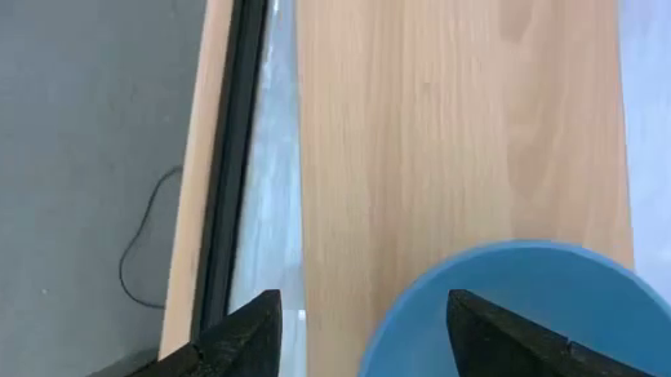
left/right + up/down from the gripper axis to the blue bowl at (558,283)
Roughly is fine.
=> Aligning the claw with the blue bowl at (558,283) in the gripper's own frame takes 10cm to the right and 3cm down.
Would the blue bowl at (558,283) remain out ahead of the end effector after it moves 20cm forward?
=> no
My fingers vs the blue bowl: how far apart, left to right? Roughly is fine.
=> For the fingers to line up with the blue bowl, the hand should shift 10cm to the right.
